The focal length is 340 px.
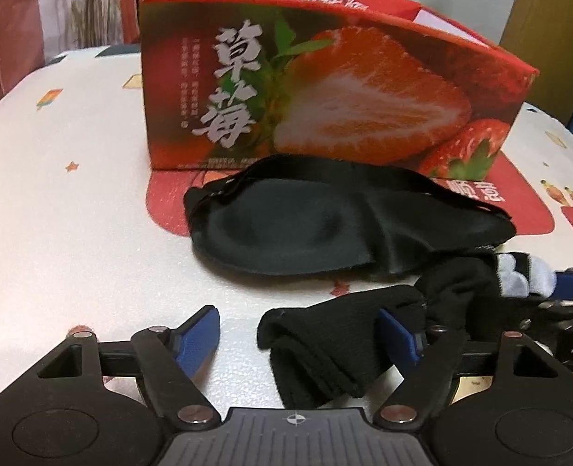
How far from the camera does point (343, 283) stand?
19.1 cm

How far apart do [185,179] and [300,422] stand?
204mm

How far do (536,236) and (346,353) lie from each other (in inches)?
9.34

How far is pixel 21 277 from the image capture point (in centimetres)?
15.7

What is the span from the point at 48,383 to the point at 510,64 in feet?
1.023

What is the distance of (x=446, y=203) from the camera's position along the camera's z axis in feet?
0.777

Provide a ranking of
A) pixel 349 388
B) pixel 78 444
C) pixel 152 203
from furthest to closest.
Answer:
1. pixel 152 203
2. pixel 349 388
3. pixel 78 444

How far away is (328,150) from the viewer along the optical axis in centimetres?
24.5

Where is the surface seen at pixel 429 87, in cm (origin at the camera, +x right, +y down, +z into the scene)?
(10.1, -10.3, 21.2)

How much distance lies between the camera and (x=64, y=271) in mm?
167

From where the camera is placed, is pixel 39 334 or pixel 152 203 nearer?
pixel 39 334

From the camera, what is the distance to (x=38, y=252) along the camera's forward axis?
0.563ft

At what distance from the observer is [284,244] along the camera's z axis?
190mm

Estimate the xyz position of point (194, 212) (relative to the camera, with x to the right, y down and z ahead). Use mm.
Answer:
(-52, -11, 191)

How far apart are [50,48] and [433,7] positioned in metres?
1.102

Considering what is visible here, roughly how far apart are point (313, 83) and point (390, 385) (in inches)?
7.06

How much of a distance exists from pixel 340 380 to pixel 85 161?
0.777ft

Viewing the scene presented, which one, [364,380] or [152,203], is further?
[152,203]

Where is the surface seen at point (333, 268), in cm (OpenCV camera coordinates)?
(2.4, 1.9, 17.9)

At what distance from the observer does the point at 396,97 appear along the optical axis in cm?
21.7

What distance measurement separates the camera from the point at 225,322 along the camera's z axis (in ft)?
0.544

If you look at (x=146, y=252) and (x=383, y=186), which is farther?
(x=383, y=186)

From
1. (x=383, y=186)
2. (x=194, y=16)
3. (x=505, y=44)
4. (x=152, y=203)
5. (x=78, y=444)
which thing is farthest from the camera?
(x=505, y=44)
